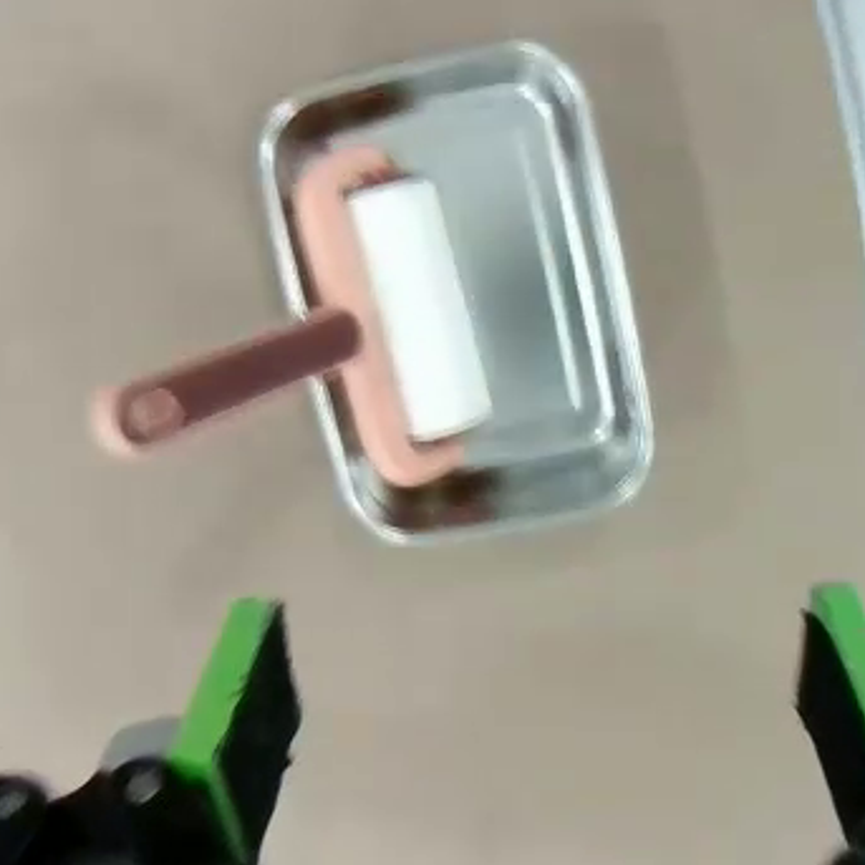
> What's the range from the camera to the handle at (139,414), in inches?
10.6 in
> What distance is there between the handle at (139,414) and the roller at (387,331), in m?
0.114 m
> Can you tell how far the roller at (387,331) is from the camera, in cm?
35.8 cm
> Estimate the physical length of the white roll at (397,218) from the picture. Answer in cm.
10.4 cm
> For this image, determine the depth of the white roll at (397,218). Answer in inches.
14.0 in
